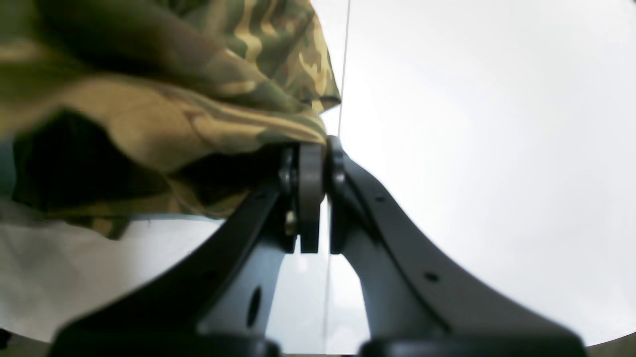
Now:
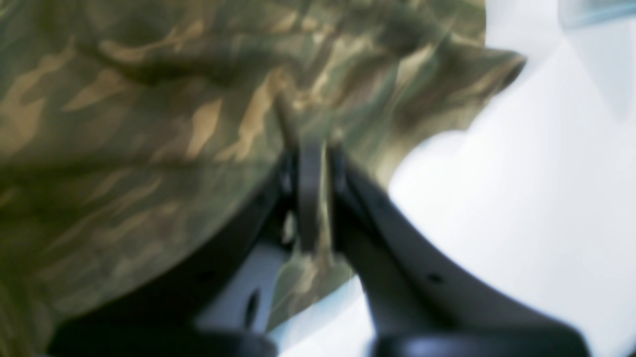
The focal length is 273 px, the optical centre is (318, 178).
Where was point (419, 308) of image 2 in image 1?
on the gripper
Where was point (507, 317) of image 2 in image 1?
on the gripper
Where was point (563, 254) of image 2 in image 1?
out of view
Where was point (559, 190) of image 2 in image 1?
out of view
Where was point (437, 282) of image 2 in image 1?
on the gripper
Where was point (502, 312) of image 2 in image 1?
on the gripper
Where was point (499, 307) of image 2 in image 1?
on the gripper
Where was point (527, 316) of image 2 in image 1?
on the gripper
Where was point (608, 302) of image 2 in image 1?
out of view
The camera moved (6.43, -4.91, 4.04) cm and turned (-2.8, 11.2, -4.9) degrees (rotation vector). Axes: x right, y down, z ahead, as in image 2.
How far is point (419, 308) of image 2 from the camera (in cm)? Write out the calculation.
Same point in image 1: it moves with the camera, so can't triangulate
Depth by eye ≈ 5.2 cm
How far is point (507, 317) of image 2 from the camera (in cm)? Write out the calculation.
Same point in image 1: it moves with the camera, so can't triangulate
Depth by eye ≈ 4.7 cm
